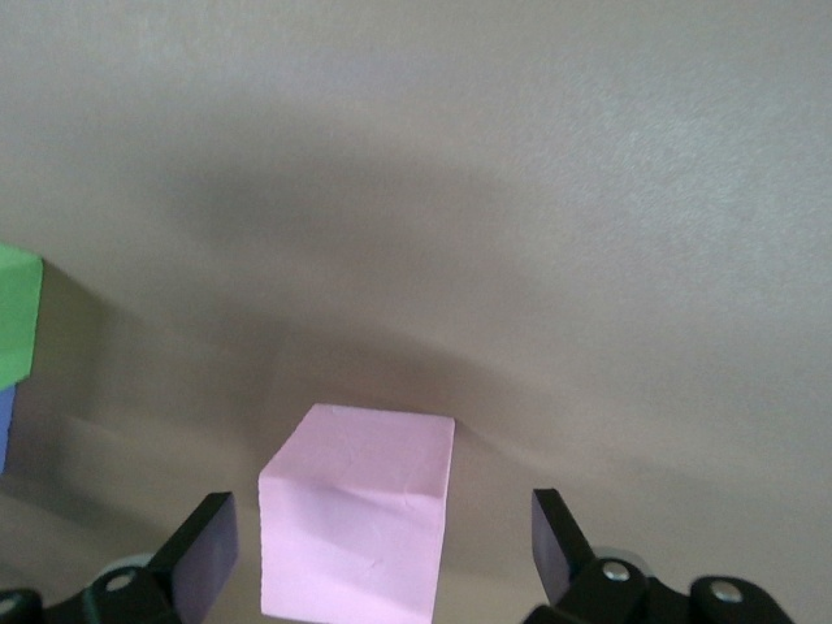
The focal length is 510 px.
Required end-effector translation to the pink block at (358, 527)? Reply in plain English.
Move 0.8 cm left, 0.6 cm down and 0.7 cm back.
